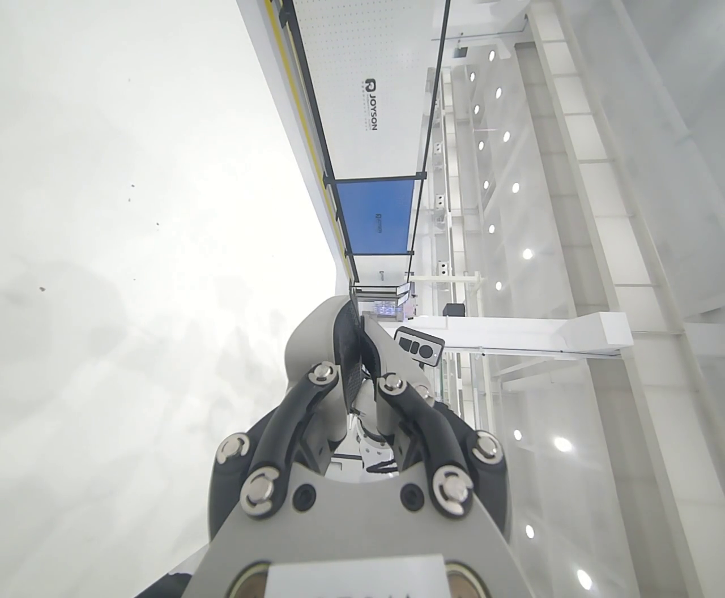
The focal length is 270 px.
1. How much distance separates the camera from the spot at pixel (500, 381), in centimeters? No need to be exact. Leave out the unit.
440
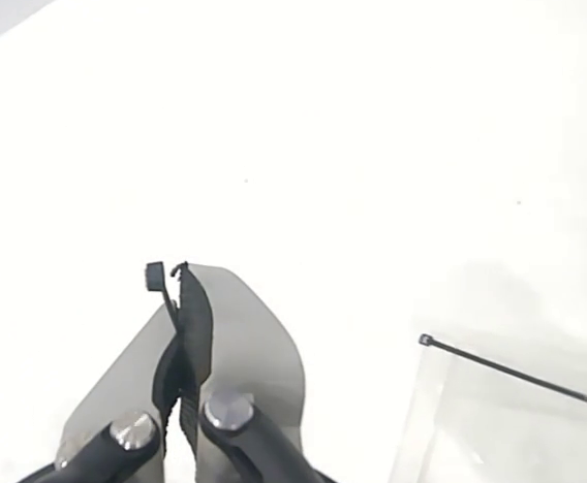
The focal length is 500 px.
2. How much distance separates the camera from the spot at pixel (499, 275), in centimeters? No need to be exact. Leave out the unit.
24
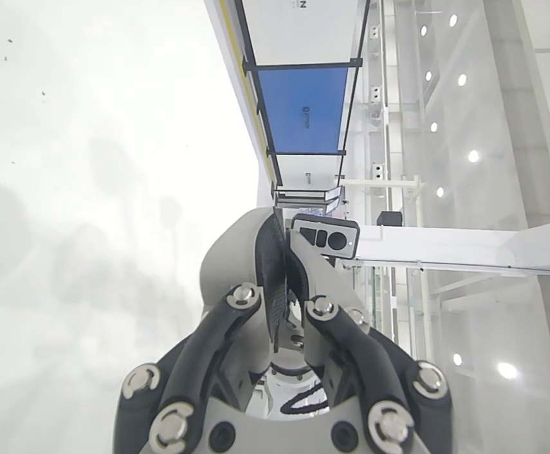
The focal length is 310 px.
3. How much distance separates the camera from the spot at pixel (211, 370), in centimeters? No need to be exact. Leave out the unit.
8
